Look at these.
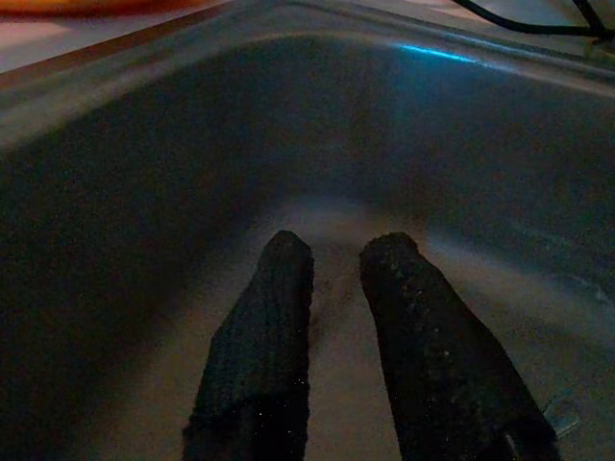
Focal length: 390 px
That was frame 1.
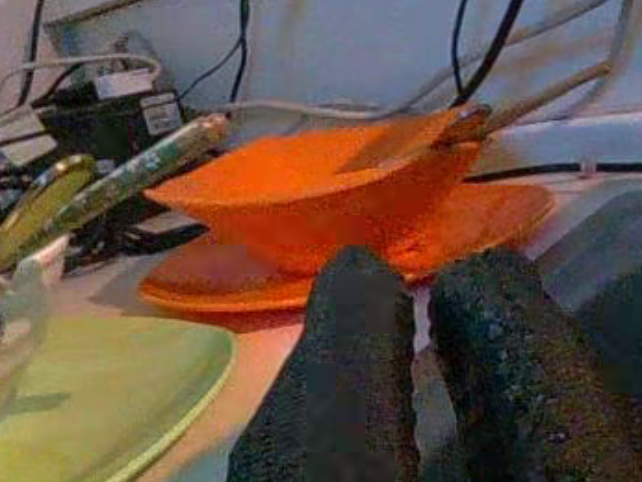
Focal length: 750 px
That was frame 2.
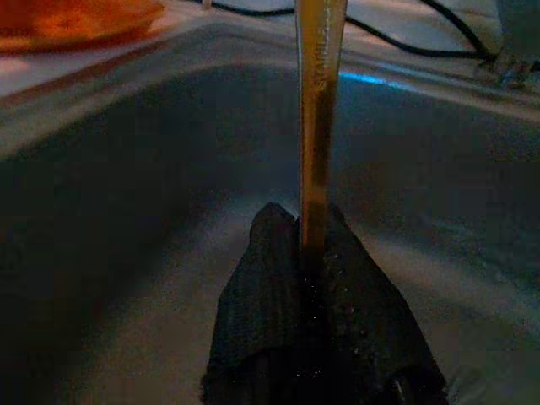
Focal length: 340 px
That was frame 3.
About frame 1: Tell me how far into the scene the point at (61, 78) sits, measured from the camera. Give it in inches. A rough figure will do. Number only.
7
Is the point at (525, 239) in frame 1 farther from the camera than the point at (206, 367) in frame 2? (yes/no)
yes
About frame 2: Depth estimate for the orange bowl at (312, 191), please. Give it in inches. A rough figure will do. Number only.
13
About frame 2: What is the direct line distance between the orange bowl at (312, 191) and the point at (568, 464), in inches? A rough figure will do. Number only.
11
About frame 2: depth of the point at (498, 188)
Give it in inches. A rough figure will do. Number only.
16
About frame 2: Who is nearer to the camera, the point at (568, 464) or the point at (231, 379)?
point at (568, 464)
